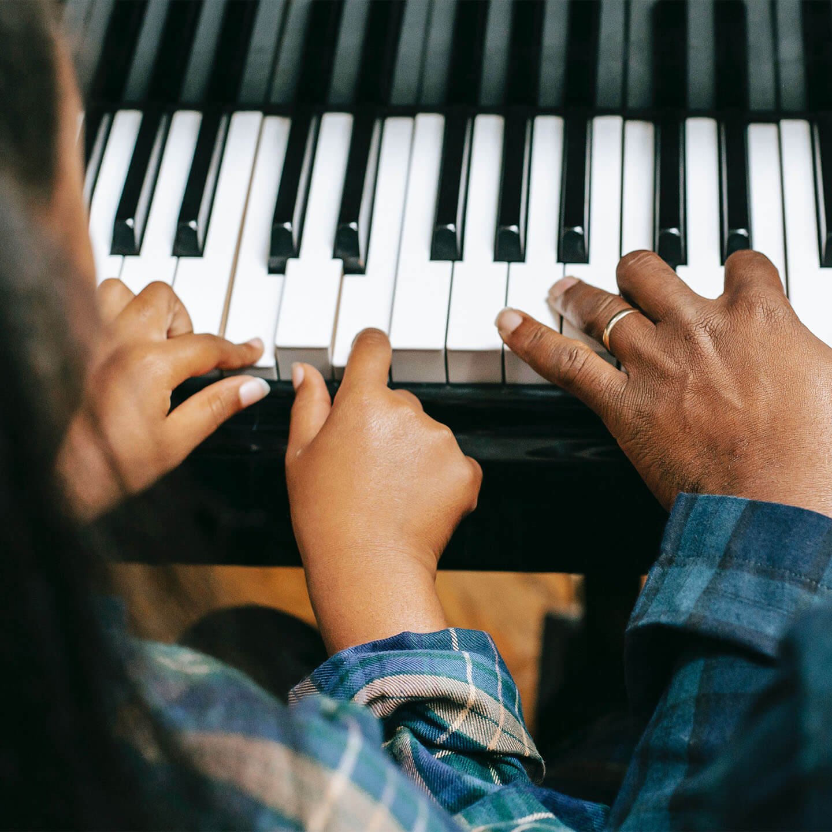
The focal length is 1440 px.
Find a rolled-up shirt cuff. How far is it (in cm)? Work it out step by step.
Pixel: (434, 692)
Endpoints: (327, 660), (524, 722)
Apparent size = √((524 − 327)² + (722 − 660)²) = 207 px
Actual size ≈ 7.5 cm
Depth = focal length × actual size ÷ apparent size = 1440 × 7.5 ÷ 207 = 52.2 cm
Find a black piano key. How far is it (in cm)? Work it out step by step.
Pixel: (292, 193)
Endpoints: (277, 273), (307, 115)
Apparent size = √((307 − 277)² + (273 − 115)²) = 161 px
Actual size ≈ 7.1 cm
Depth = focal length × actual size ÷ apparent size = 1440 × 7.1 ÷ 161 = 63.5 cm
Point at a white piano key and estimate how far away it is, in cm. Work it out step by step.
Pixel: (420, 268)
Endpoints: (418, 380), (425, 113)
Apparent size = √((425 − 418)² + (380 − 113)²) = 267 px
Actual size ≈ 11.3 cm
Depth = focal length × actual size ÷ apparent size = 1440 × 11.3 ÷ 267 = 60.9 cm
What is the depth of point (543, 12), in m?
0.635
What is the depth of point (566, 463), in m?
0.592
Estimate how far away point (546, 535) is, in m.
0.612
